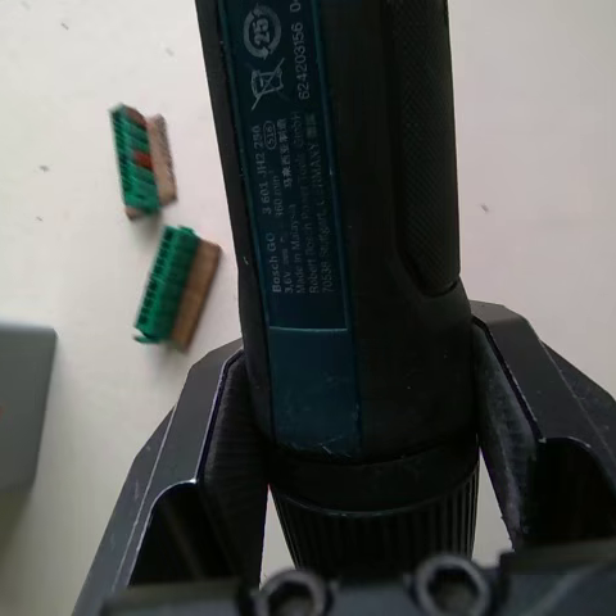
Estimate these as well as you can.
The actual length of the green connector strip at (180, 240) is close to 45 millimetres.
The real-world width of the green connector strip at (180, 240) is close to 13 millimetres.
